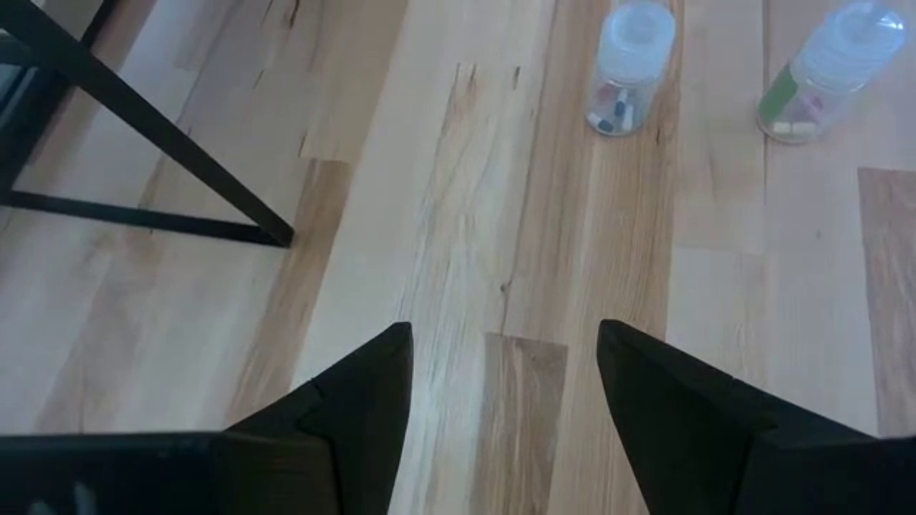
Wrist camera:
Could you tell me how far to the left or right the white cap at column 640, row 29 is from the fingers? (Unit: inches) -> 2.7 in to the right
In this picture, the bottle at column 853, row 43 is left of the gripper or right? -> right
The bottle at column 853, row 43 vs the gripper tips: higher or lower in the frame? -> higher
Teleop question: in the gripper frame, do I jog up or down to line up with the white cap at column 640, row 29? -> up
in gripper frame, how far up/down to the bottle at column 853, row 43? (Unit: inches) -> 3.0 in up
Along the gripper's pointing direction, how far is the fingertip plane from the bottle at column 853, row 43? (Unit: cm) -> around 11.7 cm
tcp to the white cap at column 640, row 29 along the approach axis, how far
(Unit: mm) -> around 135 mm
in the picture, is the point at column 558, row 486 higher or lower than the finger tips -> lower
